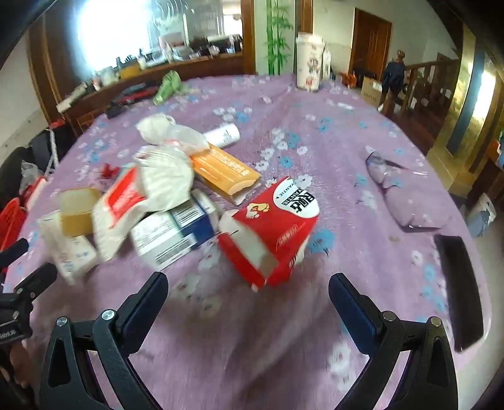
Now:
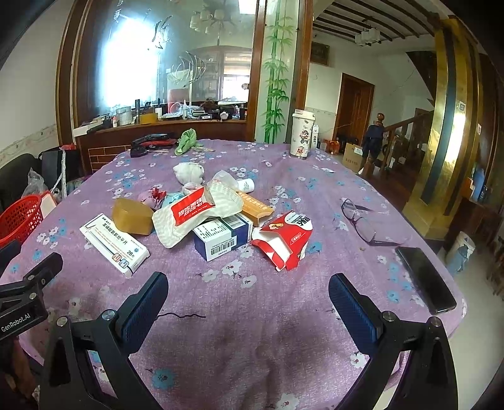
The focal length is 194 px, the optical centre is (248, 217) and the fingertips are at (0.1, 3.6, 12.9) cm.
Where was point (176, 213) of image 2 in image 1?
[111, 207]
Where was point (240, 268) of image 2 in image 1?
[198, 287]
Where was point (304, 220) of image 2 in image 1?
[305, 200]
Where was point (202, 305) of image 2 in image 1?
[149, 342]
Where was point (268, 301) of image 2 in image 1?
[236, 345]
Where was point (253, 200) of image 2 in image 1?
[230, 159]
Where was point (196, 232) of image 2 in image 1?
[133, 236]
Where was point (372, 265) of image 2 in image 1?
[404, 270]
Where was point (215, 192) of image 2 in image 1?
[156, 167]
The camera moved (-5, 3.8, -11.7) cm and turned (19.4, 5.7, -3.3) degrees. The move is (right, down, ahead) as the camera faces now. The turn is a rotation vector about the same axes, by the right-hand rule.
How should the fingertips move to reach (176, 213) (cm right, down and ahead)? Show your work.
Same point in image 1: (111, 207)
Lens distortion: too large to triangulate
Estimated depth ≈ 25.2 cm
Right of the camera ≈ -9.9 cm
Down from the camera ≈ -0.6 cm
Offset = (right, down, depth) - fingertips = (-9.9, -0.6, 25.2) - (0.1, 3.6, 12.9) = (-10.0, -4.2, 12.3) cm
Would the fingertips close on that exact spot? no
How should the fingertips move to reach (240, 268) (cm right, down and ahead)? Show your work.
Same point in image 1: (198, 287)
Lens distortion: small
With the camera's turn undone = (198, 287) rotated by (-19.4, -5.7, 3.3) degrees = (156, 375)
Shift in y = 375 - 268 = 107 px
Pixels from centre = 375 - 217 = 158 px
Depth = (focal length × move down - pixels from centre × move ahead) / shift = (194 × 3.8 - 158 × (-11.7)) / 107 = (737.2 - (-1848.6)) / 107 = 2585.8 / 107 = 24.2 cm
Right of the camera = (x - centre x) × depth / focal length = (240 - 248) × 24.2 / 194 = -1.0 cm
Down from the camera = (y - centre y) × depth / focal length = (268 - 217) × 24.2 / 194 = 6.4 cm
Offset = (right, down, depth) - fingertips = (-1.0, 6.4, 24.2) - (0.1, 3.6, 12.9) = (-1.1, 2.8, 11.3) cm
Would the fingertips close on that exact spot? no
